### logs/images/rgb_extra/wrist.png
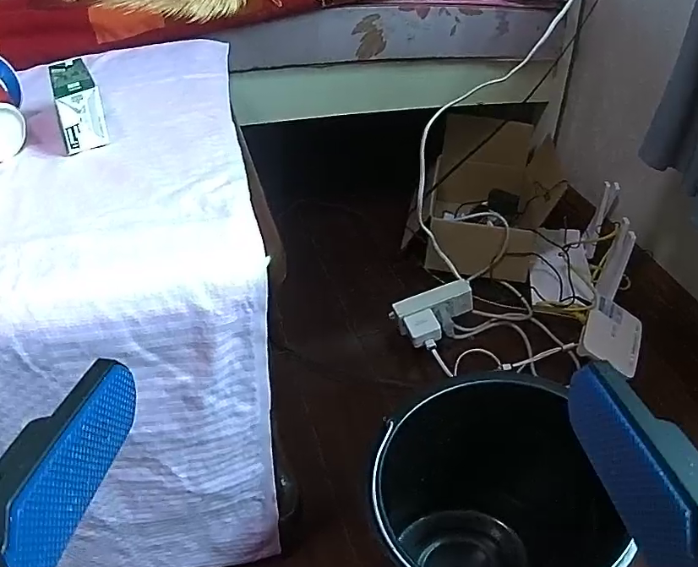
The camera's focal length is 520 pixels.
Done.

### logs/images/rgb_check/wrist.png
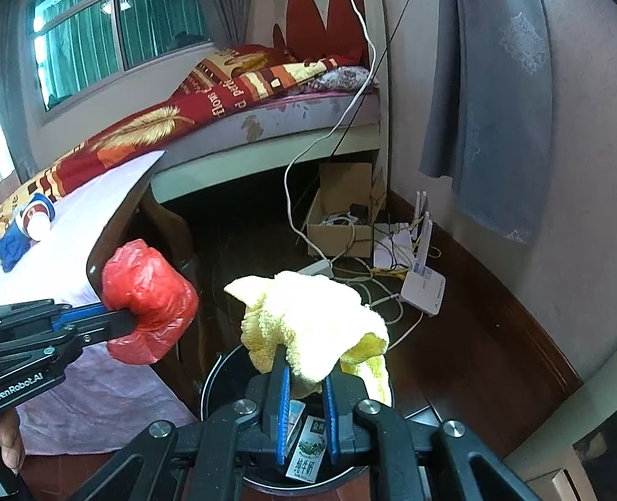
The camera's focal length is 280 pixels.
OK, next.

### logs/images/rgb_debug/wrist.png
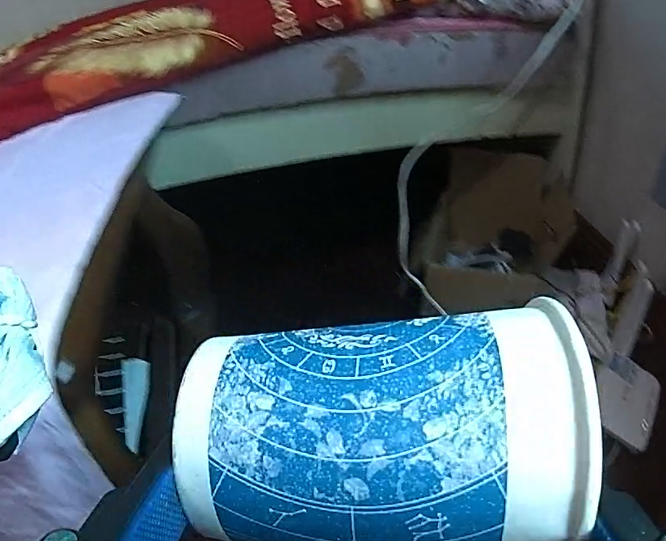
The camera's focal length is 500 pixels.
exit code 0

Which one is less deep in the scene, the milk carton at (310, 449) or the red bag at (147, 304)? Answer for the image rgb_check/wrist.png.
Comparing how far the milk carton at (310, 449) and the red bag at (147, 304) are from the camera, the nearer is the red bag.
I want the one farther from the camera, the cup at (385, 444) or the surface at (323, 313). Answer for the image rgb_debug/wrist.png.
Of the cup at (385, 444) and the surface at (323, 313), the one sitting further away is the surface at (323, 313).
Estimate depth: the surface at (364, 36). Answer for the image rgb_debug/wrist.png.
The depth at the surface at (364, 36) is 70.0 cm.
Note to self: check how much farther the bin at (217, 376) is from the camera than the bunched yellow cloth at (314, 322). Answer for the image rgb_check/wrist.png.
The extra depth of the bin at (217, 376) over the bunched yellow cloth at (314, 322) is 22.3 cm.
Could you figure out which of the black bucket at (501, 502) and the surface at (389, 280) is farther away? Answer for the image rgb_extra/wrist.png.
Checking the black bucket at (501, 502) against the surface at (389, 280), the farther from the camera turns out to be the surface at (389, 280).
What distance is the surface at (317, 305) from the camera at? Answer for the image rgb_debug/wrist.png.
The image puts the surface at (317, 305) at a depth of 91.4 cm.
